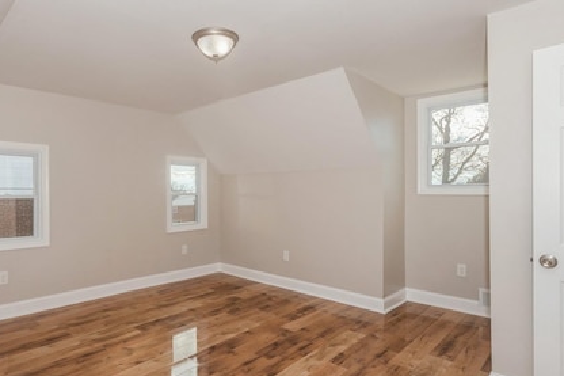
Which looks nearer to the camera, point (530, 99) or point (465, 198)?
point (530, 99)

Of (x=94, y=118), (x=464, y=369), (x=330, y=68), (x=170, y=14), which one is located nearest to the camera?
(x=170, y=14)

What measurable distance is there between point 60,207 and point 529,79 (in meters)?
4.32

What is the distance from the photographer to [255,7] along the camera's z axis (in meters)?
2.23

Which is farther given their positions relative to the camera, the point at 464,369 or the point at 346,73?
the point at 346,73

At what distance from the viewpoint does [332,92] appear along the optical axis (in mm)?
3661

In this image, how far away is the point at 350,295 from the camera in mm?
4269

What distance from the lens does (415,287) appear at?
447 cm

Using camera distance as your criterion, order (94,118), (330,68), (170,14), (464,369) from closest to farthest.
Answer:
(170,14) < (464,369) < (330,68) < (94,118)

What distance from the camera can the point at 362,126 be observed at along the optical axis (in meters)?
3.81

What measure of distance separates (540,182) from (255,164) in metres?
3.40

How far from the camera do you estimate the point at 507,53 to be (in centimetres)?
246

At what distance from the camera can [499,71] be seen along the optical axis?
248 centimetres

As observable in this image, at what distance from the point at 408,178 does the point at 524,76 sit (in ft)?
7.24

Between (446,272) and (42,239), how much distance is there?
4.50 meters

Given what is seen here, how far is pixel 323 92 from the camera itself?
146 inches

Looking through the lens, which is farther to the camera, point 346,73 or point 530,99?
point 346,73

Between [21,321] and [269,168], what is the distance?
11.2 feet

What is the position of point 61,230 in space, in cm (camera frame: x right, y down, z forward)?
(-253, 48, 379)

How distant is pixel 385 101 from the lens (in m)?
4.13

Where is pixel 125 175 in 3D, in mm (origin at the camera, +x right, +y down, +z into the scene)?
(-2048, -158, 4415)

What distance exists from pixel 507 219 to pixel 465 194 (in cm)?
178

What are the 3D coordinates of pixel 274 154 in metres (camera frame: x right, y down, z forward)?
(-0.13, -0.45, 4.74)
